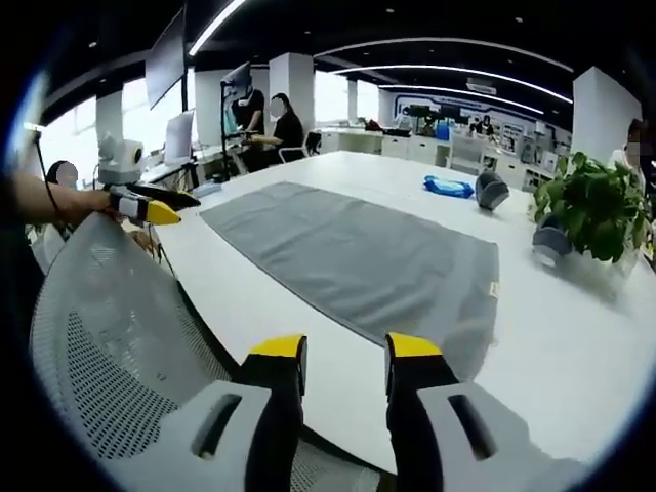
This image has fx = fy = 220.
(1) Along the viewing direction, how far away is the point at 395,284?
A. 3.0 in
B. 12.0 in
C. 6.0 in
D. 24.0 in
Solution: B
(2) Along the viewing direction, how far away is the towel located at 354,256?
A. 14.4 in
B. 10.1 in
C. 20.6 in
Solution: A
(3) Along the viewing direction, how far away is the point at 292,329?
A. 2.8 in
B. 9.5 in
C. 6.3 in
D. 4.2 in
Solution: B
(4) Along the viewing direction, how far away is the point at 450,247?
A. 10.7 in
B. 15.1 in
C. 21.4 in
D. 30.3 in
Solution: B
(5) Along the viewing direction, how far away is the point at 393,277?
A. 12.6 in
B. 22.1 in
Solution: A
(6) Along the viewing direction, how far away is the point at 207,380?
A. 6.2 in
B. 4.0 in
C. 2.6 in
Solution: A
